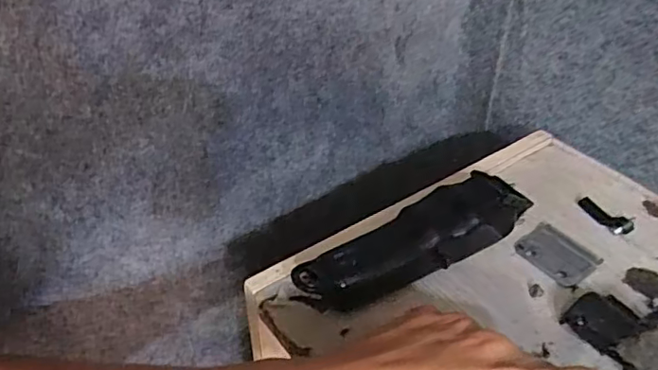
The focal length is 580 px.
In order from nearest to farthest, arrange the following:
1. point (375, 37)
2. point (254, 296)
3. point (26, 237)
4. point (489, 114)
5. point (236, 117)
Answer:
point (254, 296) < point (26, 237) < point (236, 117) < point (375, 37) < point (489, 114)

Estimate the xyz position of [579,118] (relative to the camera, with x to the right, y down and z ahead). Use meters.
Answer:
(0.226, -0.060, 0.520)

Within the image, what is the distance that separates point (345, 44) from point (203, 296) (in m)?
0.272

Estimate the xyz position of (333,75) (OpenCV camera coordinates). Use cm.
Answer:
(0.4, -9.9, 51.7)

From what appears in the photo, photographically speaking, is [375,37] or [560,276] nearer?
[560,276]

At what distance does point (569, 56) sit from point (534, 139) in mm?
83

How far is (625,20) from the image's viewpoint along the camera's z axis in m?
0.452

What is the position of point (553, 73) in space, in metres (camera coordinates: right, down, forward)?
(0.204, -0.102, 0.525)

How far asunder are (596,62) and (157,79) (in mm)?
357

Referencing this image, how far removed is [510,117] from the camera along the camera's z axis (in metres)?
0.583

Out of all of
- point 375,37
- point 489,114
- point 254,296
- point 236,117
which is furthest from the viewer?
point 489,114

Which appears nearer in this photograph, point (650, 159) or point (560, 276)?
point (560, 276)

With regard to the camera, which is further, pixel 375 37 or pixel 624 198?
pixel 375 37

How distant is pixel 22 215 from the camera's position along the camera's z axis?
40.2cm

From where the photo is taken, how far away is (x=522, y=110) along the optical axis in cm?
56.8

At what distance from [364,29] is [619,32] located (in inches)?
8.18

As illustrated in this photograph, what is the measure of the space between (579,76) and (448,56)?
145 millimetres

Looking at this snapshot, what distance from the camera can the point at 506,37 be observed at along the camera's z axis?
551 mm

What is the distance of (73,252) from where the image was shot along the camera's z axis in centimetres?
44.4

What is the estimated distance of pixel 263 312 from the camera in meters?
0.370

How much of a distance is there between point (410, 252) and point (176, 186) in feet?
0.675

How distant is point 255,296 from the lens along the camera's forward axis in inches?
14.52

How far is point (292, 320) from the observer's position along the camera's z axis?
14.49 inches
